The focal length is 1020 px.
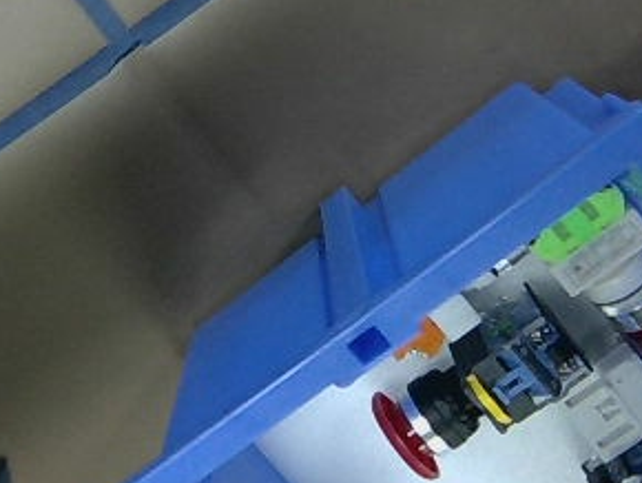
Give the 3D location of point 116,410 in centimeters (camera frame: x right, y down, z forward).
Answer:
(-9.1, 7.5, 45.6)

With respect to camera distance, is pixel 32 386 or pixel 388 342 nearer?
pixel 388 342

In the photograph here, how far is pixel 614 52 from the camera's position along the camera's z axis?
412 mm

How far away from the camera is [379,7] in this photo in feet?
1.32

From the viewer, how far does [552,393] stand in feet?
1.27

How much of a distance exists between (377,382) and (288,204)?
0.08 m

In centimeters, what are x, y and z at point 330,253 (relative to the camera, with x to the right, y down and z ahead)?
(0.3, 0.4, 37.4)

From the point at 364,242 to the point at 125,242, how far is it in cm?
11.9

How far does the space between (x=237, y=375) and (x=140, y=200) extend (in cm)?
10.5

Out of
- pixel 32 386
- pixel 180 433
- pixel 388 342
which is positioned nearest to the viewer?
pixel 388 342

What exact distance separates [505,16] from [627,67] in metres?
0.05

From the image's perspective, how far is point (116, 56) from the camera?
1.328 feet

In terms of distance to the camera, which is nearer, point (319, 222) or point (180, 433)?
point (180, 433)

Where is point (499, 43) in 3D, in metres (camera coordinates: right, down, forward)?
(0.070, -0.079, 0.409)

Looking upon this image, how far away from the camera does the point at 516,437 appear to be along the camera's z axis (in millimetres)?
435

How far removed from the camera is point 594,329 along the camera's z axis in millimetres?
400

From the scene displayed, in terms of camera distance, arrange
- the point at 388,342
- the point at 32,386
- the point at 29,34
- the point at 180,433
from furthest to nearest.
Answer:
1. the point at 32,386
2. the point at 29,34
3. the point at 180,433
4. the point at 388,342

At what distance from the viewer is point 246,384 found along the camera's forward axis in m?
0.34

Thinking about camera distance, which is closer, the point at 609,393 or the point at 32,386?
the point at 609,393

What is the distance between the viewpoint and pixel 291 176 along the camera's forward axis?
0.42 m

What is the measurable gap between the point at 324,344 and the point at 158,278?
0.15 meters

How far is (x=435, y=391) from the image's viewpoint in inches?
15.57

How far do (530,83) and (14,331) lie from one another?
24.2cm
